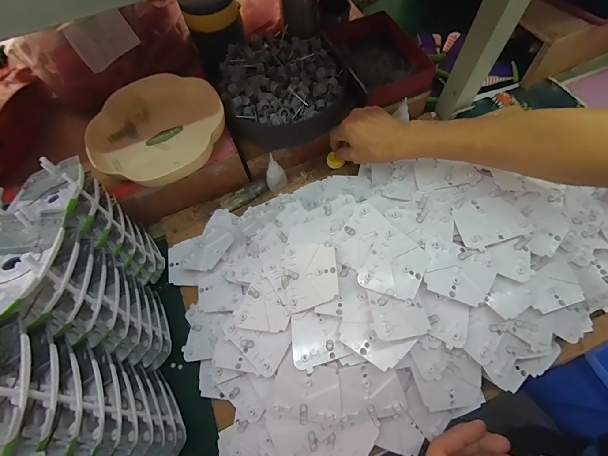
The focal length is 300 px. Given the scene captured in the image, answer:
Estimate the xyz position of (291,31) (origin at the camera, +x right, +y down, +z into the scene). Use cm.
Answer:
(-2.1, -34.8, 53.4)

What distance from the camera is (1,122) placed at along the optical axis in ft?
1.44

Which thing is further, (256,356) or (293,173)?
(293,173)

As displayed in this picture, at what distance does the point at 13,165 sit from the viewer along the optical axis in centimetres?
45.7

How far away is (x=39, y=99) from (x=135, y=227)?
27.0 centimetres

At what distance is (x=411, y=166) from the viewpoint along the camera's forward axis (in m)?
0.45

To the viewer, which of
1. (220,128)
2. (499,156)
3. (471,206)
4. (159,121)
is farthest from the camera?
(159,121)

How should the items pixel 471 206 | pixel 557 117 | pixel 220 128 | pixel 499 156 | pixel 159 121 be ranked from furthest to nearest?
1. pixel 159 121
2. pixel 220 128
3. pixel 471 206
4. pixel 499 156
5. pixel 557 117

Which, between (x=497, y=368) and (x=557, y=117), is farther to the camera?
(x=497, y=368)

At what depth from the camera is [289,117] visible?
47.4 cm

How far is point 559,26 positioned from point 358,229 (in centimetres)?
54.8

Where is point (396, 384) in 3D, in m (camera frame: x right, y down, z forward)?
(0.104, 0.177, 0.340)

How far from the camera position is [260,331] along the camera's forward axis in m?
0.36

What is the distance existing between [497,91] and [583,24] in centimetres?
15.4

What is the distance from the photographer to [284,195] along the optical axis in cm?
51.5

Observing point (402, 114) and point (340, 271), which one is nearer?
point (340, 271)

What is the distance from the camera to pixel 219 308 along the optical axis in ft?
1.33

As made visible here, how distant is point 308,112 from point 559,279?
402 millimetres

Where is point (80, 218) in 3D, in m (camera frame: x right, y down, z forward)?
(-0.259, -0.011, 0.350)

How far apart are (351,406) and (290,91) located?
1.459 feet

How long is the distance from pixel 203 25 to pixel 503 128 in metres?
0.48

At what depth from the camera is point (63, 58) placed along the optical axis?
0.45 metres

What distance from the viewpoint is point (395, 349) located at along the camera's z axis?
32.5 cm
